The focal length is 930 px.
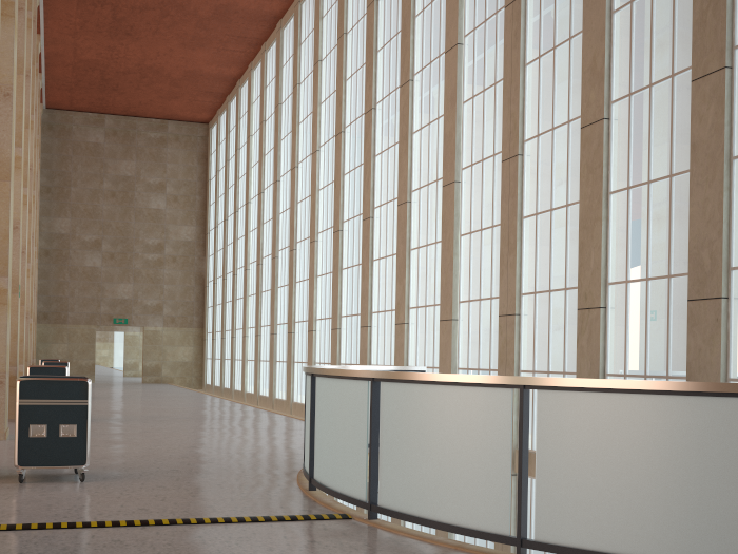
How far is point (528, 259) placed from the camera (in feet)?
66.9

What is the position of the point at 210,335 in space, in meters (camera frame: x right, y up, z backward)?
(-10.28, -3.76, -60.04)

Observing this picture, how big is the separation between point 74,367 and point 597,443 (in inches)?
2156

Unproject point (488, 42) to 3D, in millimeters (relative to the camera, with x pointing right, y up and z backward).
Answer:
(2850, 5566, -22895)

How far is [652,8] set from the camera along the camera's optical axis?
54.7ft

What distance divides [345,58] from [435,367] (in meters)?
13.9

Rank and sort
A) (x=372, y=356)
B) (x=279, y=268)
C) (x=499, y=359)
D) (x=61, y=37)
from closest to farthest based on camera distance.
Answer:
1. (x=499, y=359)
2. (x=372, y=356)
3. (x=279, y=268)
4. (x=61, y=37)

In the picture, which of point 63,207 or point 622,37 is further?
point 63,207

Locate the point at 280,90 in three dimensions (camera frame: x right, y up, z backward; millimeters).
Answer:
(-4036, 8484, -43304)

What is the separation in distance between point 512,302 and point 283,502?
32.6 feet

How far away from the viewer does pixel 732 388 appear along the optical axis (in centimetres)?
784

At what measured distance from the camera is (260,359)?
4533 cm

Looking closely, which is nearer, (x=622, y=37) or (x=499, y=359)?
(x=622, y=37)

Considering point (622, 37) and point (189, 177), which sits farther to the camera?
point (189, 177)

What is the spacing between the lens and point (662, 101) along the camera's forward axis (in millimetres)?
16282

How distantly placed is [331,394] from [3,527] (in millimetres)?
4343

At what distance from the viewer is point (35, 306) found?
52297 mm

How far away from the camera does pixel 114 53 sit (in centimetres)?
4867

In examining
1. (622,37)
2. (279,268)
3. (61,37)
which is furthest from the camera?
(61,37)

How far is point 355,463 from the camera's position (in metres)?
11.2

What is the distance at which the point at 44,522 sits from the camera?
1016 centimetres

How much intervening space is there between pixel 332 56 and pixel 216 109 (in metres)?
25.0

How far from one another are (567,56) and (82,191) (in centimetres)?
4636
